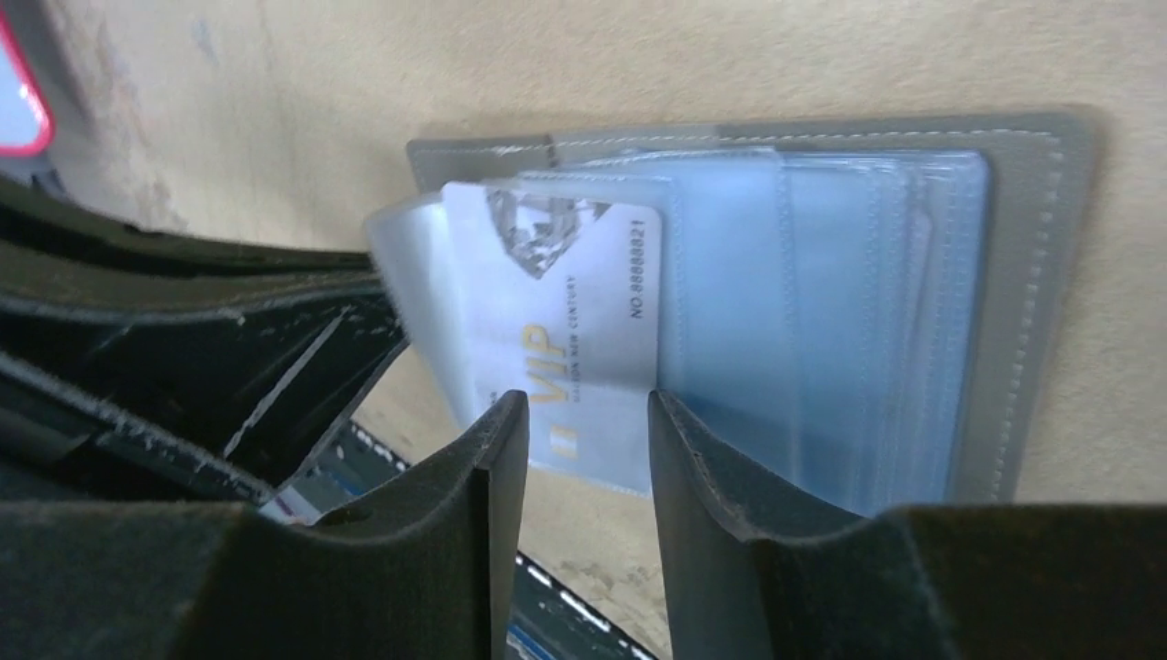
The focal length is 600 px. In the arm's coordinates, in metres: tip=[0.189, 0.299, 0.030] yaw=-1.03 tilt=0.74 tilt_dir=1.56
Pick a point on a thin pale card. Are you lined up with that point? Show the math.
Thin pale card: at (556, 255)
Spot straight below the gripper: (608, 385)
Offset right in the picture: about -0.014 m
Offset up in the picture: about 0.034 m
Picture right, in the arm's axes = (cos(yaw), sin(yaw)) = (cos(-1.03), sin(-1.03)) = (0.515, -0.857)
Picture up, in the arm's axes = (-sin(yaw), cos(yaw)) = (0.857, 0.515)
Move = offset right * picture right + offset up * picture up = -0.014 * (0.515, -0.857) + 0.034 * (0.857, 0.515) = (0.022, 0.030) m
Target = tip + move = (0.189, 0.299) + (0.022, 0.030) = (0.211, 0.329) m
Length of the move = sqrt(0.022^2 + 0.030^2) = 0.037 m
Lined up (within 0.02 m)? 0.037 >= 0.02, so no
